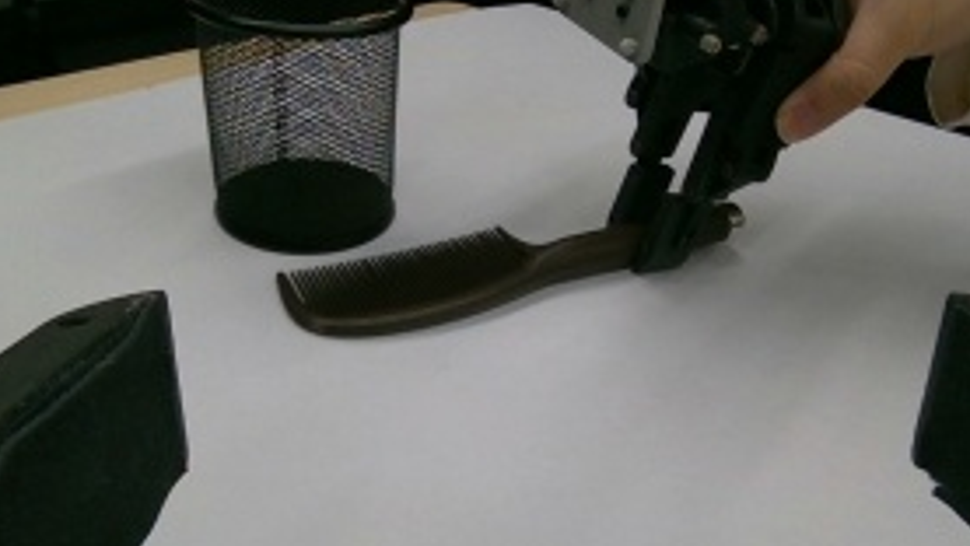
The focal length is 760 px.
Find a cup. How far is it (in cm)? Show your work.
Location: (299, 99)
Opposite edges: (208, 112), (393, 112)
Size in pixels = 393 − 208 = 185 px
True size ≈ 7.5 cm
Depth = focal length × true size / size in pixels = 760 × 7.5 / 185 = 30.8 cm
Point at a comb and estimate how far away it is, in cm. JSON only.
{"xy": [425, 278], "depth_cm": 31.8}
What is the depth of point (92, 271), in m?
0.306
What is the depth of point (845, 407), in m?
0.293
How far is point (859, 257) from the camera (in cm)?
39.2
